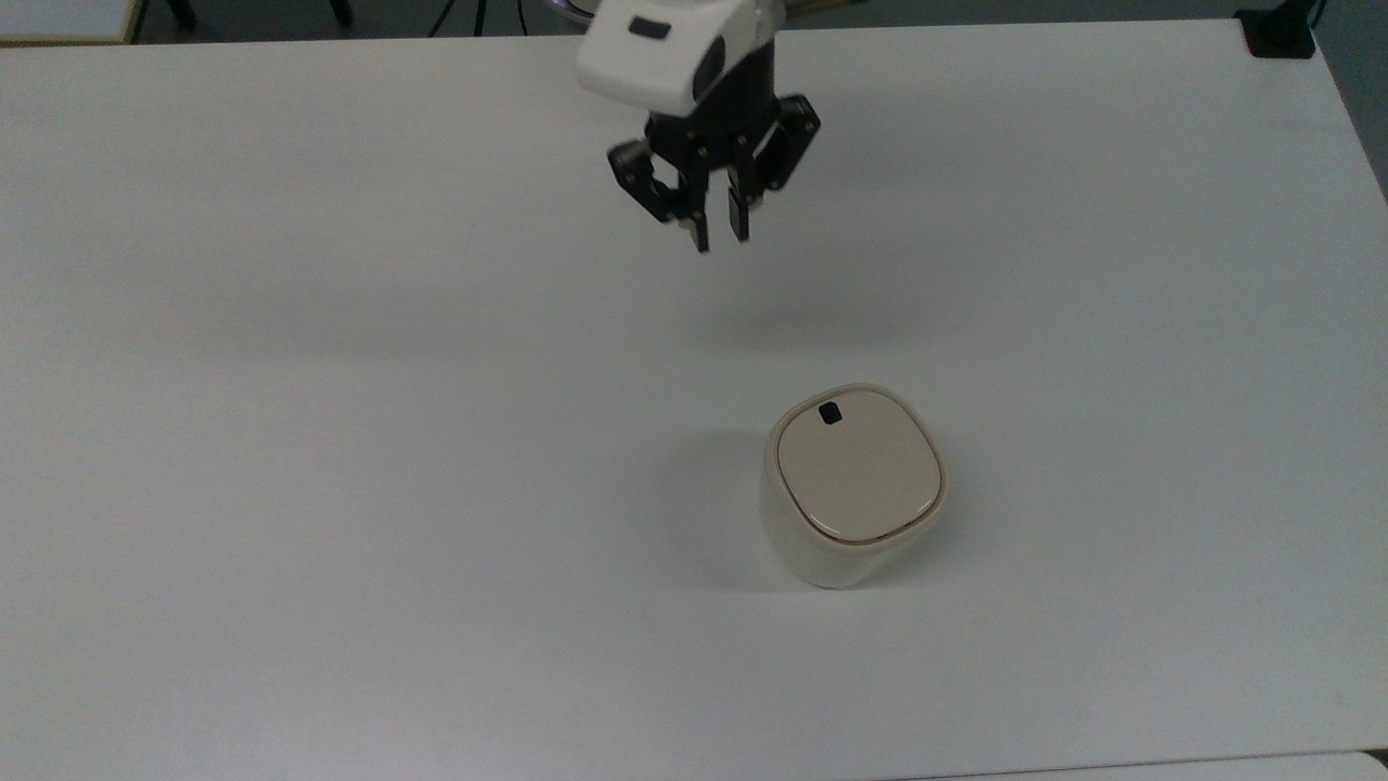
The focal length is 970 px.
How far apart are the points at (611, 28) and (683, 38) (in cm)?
3.8
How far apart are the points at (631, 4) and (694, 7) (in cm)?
3.2
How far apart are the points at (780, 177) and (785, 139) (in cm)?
2.7
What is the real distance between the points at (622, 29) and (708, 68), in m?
0.046
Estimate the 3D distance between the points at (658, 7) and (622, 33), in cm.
2.2
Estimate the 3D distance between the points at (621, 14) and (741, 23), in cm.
5.9
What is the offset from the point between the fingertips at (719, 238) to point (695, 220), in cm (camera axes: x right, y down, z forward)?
-1.7, -0.6, -3.4
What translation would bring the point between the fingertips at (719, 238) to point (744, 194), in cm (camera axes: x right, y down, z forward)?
1.5, -2.1, -4.5
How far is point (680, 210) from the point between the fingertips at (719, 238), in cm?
5.3
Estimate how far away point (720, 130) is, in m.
0.549
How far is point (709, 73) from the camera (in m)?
0.479
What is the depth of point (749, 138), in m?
0.585
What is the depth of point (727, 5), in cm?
46.7
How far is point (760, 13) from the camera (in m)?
0.490
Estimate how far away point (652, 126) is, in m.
0.584
